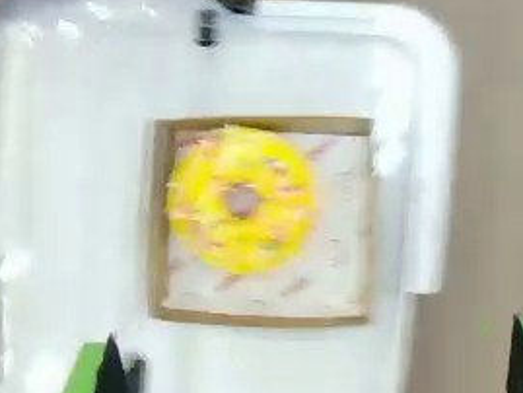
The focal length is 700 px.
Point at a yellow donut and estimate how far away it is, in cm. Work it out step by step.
Location: (244, 185)
Edge pixels: (168, 201), (315, 201)
Size in the image = 315 − 168 = 147 px
True size ≈ 9.3 cm
Depth = focal length × true size / size in the image = 700 × 9.3 / 147 = 44.3 cm
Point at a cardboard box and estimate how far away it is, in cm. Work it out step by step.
Location: (170, 129)
Edge pixels: (150, 222), (374, 222)
Size in the image = 374 − 150 = 224 px
True size ≈ 14.3 cm
Depth = focal length × true size / size in the image = 700 × 14.3 / 224 = 44.7 cm
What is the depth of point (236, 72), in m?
0.455
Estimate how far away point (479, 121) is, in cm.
45.3
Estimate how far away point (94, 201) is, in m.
0.469
